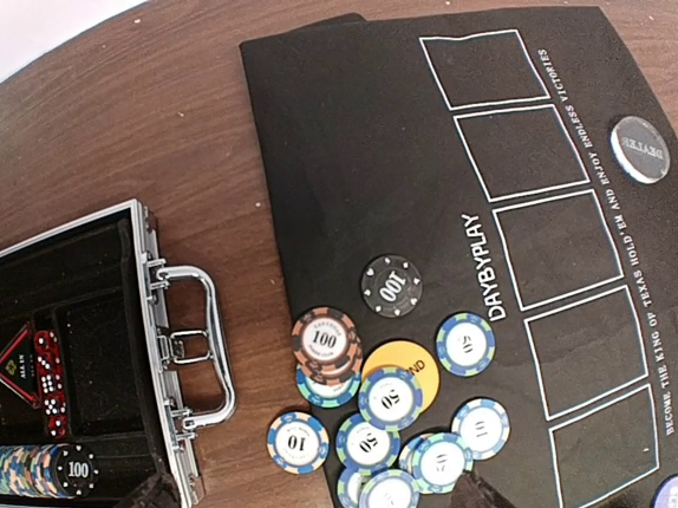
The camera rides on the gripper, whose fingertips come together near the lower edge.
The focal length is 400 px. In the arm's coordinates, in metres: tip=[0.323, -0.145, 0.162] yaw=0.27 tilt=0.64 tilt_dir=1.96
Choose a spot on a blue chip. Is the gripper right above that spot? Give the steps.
Blue chip: at (390, 398)
Where the gripper would land: (338, 427)
Offset right in the picture ≈ 0.032 m
Offset up in the picture ≈ 0.017 m
Picture right, in the arm's axes = (cos(yaw), sin(yaw)) = (cos(0.27), sin(0.27)) = (0.964, 0.267)
Picture up, in the arm's axes = (-sin(yaw), cos(yaw)) = (-0.267, 0.964)
Move = offset right * picture right + offset up * picture up = 0.032 * (0.964, 0.267) + 0.017 * (-0.267, 0.964) = (0.026, 0.025) m
Goal = tip + move = (0.323, -0.145) + (0.026, 0.025) = (0.349, -0.120) m
Length of the move = sqrt(0.026^2 + 0.025^2) = 0.036 m
Lined up (within 0.02 m)? 0.036 >= 0.02, so no
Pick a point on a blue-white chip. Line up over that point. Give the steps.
Blue-white chip: at (467, 345)
Where the gripper would land: (338, 427)
Offset right in the picture ≈ 0.082 m
Offset up in the picture ≈ 0.048 m
Picture right, in the arm's axes = (cos(yaw), sin(yaw)) = (cos(0.27), sin(0.27)) = (0.964, 0.267)
Picture up, in the arm's axes = (-sin(yaw), cos(yaw)) = (-0.267, 0.964)
Move = offset right * picture right + offset up * picture up = 0.082 * (0.964, 0.267) + 0.048 * (-0.267, 0.964) = (0.066, 0.068) m
Goal = tip + move = (0.323, -0.145) + (0.066, 0.068) = (0.389, -0.077) m
Length of the move = sqrt(0.066^2 + 0.068^2) = 0.095 m
Lined up already (within 0.02 m)? 0.095 >= 0.02, so no
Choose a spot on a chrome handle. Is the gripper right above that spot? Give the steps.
Chrome handle: at (167, 274)
Where the gripper would land: (338, 427)
Offset right in the picture ≈ -0.107 m
Offset up in the picture ≈ 0.094 m
Picture right, in the arm's axes = (cos(yaw), sin(yaw)) = (cos(0.27), sin(0.27)) = (0.964, 0.267)
Picture up, in the arm's axes = (-sin(yaw), cos(yaw)) = (-0.267, 0.964)
Move = offset right * picture right + offset up * picture up = -0.107 * (0.964, 0.267) + 0.094 * (-0.267, 0.964) = (-0.128, 0.062) m
Goal = tip + move = (0.323, -0.145) + (-0.128, 0.062) = (0.195, -0.083) m
Length of the move = sqrt((-0.128)^2 + 0.062^2) = 0.142 m
Lined up (within 0.02 m)? 0.142 >= 0.02, so no
